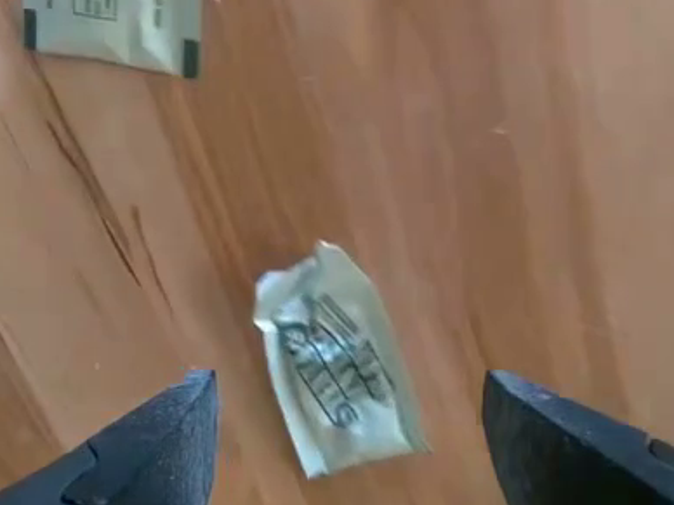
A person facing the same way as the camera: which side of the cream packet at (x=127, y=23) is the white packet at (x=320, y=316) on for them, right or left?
right
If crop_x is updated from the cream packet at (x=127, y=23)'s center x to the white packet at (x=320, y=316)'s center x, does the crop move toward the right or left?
right
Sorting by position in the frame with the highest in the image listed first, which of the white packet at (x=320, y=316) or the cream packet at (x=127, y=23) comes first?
the cream packet
